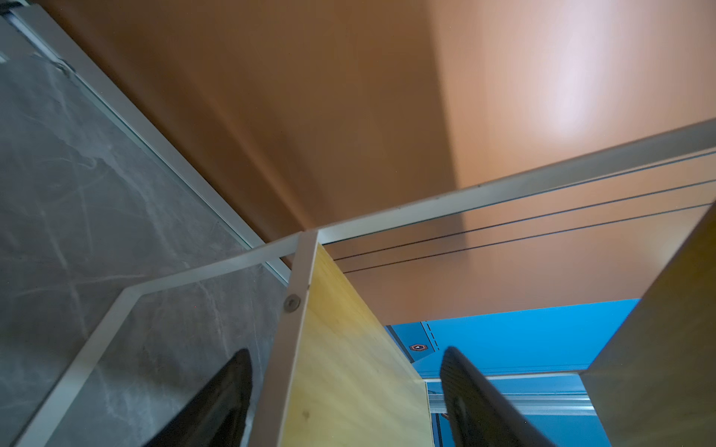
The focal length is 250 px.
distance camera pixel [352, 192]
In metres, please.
0.293
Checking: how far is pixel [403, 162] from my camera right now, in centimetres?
26.1
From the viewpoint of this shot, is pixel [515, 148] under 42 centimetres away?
yes
